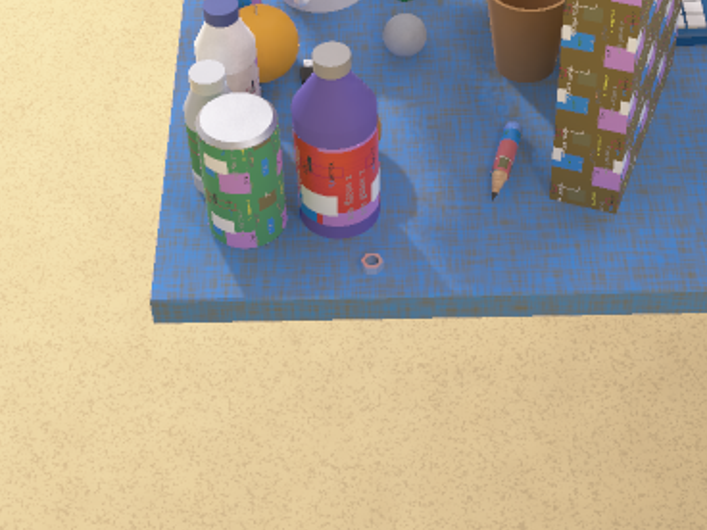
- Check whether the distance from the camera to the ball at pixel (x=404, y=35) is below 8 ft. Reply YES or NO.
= YES
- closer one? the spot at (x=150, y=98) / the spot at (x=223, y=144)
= spot at (x=223, y=144)
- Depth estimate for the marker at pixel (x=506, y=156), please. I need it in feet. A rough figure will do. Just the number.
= 5
